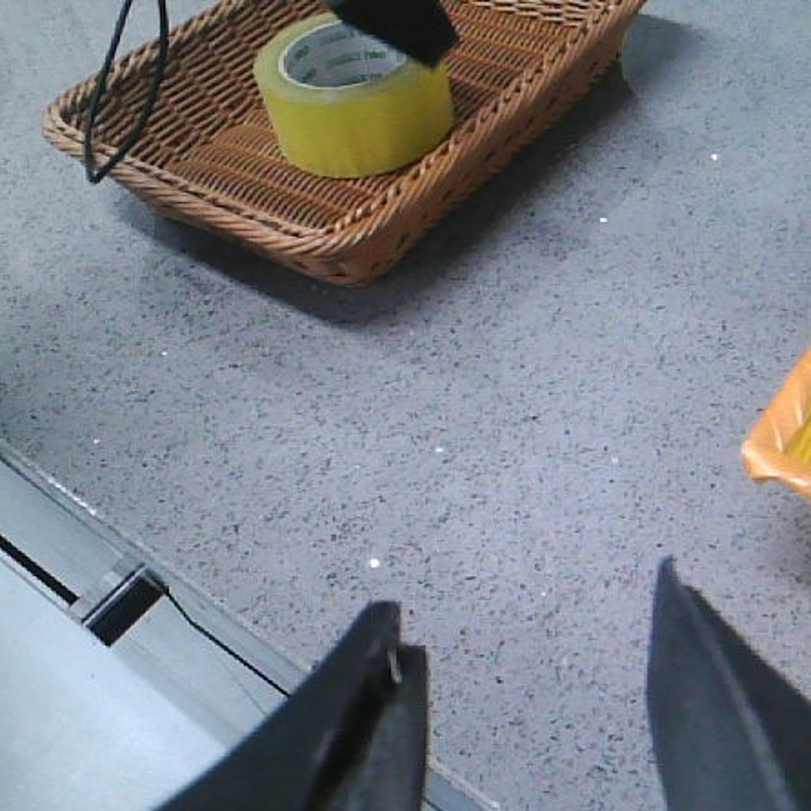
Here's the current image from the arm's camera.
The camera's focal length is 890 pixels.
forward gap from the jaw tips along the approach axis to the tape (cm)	42.5
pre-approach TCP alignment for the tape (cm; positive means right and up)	[-9.3, 5.5]
